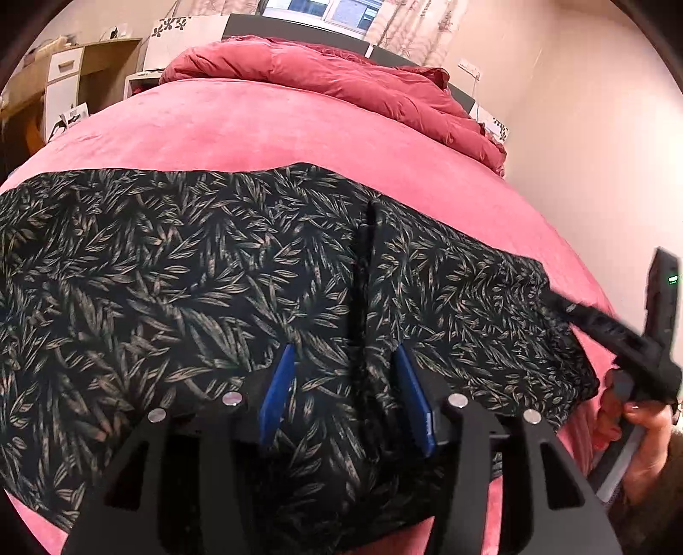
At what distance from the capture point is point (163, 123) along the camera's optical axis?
0.208 metres

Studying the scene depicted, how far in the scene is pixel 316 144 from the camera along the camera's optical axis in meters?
0.269

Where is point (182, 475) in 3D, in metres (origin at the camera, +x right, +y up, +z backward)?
(-0.041, -0.050, -0.045)

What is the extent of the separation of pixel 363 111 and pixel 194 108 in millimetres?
595

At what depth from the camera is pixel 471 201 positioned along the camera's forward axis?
1.202 feet

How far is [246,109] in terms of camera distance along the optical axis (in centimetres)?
31.2

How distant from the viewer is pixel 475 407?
0.217ft

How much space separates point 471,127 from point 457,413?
4.914 feet

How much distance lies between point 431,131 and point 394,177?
3.034 ft

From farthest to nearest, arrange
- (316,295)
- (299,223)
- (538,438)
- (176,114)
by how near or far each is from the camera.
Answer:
1. (176,114)
2. (299,223)
3. (316,295)
4. (538,438)

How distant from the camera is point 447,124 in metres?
0.959

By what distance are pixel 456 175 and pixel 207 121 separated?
460 millimetres

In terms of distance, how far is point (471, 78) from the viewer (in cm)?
143.6

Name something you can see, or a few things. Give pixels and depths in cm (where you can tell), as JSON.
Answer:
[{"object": "pants", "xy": [179, 273]}, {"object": "bed", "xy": [256, 132], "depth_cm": 24.4}]

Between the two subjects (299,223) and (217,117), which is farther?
(217,117)

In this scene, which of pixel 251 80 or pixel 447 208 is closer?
pixel 447 208

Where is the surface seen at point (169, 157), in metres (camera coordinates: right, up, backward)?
(-0.142, 0.106, -0.165)

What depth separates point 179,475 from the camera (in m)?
0.044
